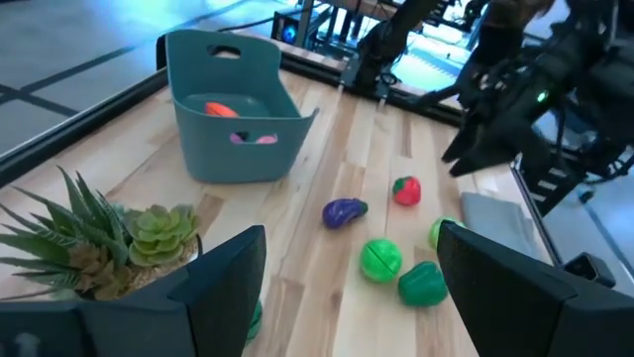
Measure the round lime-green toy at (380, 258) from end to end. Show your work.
Physical size ≈ 4.9 cm
Endpoints: (380, 239), (380, 282)
Apparent size = 282 - 239 = 43 px
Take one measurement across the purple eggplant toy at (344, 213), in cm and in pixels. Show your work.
Physical size ≈ 3.5 cm
Endpoints: (337, 199), (349, 222)
Apparent size = √((349 - 337)² + (222 - 199)²) = 26 px
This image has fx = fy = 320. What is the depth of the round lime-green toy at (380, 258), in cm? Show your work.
Depth = focal length · physical size / apparent size = 320 · 4.9 / 43 = 36.5 cm
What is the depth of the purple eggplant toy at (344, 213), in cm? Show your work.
Depth = focal length · physical size / apparent size = 320 · 3.5 / 26 = 43.1 cm
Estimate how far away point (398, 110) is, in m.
0.790
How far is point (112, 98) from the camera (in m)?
0.503
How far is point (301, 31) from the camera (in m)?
2.068
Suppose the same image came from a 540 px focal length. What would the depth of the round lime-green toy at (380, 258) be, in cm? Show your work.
Depth = focal length · physical size / apparent size = 540 · 4.9 / 43 = 61.5 cm
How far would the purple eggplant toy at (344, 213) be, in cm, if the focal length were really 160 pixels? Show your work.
Depth = focal length · physical size / apparent size = 160 · 3.5 / 26 = 21.5 cm
